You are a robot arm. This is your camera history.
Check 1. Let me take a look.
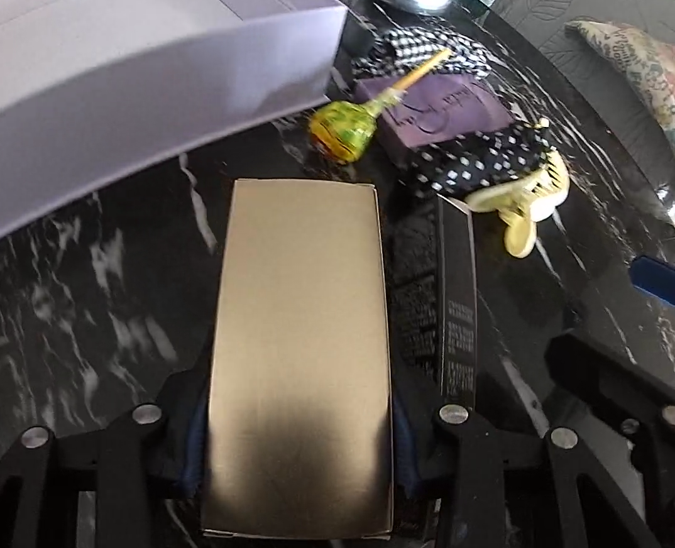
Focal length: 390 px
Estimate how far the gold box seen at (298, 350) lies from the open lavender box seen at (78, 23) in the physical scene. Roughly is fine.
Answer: 10 inches
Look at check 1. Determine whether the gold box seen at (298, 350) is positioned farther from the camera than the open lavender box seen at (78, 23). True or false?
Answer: False
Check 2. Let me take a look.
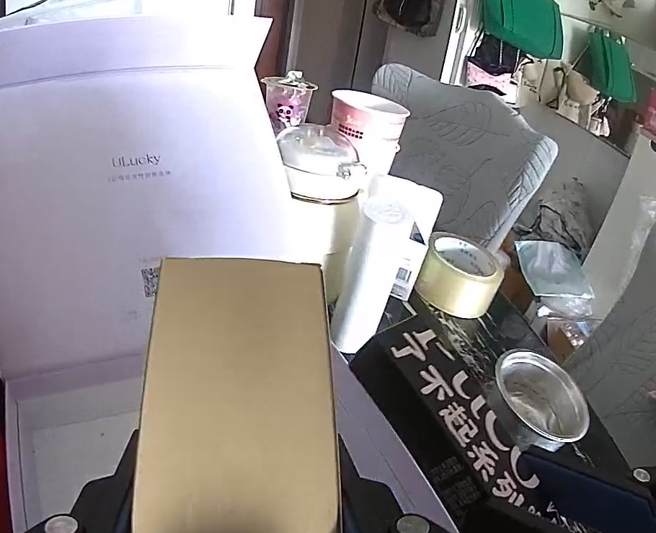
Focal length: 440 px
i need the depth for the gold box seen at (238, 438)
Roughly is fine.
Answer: 3 inches
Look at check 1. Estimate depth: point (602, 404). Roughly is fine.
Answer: 3 inches
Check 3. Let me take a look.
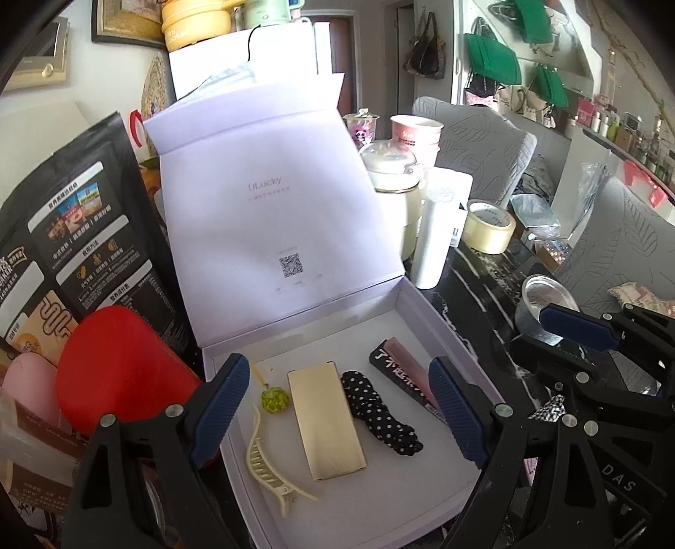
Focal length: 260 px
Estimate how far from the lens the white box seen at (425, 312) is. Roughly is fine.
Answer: 10 inches
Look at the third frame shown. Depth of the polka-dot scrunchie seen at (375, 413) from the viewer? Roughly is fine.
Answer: 8 inches
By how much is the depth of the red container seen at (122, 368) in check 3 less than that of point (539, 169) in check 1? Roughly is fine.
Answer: 3 inches
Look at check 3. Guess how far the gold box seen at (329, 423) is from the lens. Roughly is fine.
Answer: 7 inches
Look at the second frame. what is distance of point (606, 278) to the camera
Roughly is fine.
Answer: 61 inches
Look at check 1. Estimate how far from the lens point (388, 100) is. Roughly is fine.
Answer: 6 inches
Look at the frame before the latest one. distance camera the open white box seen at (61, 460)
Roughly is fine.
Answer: 9 inches
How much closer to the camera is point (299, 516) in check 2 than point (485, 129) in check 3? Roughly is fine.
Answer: 16 inches
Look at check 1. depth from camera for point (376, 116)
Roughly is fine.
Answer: 7 inches
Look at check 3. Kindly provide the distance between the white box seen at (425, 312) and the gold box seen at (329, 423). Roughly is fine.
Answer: 6 inches
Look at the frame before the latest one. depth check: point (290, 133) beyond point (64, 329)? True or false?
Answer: True
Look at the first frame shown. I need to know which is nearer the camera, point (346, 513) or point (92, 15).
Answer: Point (346, 513)
